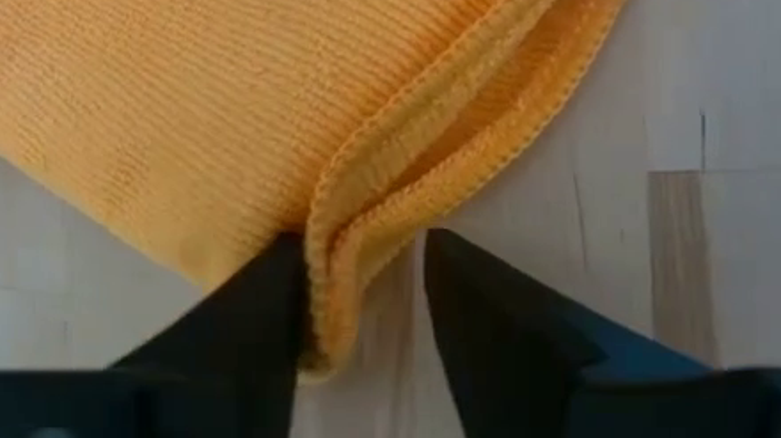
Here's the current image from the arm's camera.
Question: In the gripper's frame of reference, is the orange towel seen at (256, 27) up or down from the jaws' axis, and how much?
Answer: up: 1.6 in

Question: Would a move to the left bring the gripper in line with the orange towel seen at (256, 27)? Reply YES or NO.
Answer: YES

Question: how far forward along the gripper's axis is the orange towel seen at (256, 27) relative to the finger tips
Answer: 0.8 in

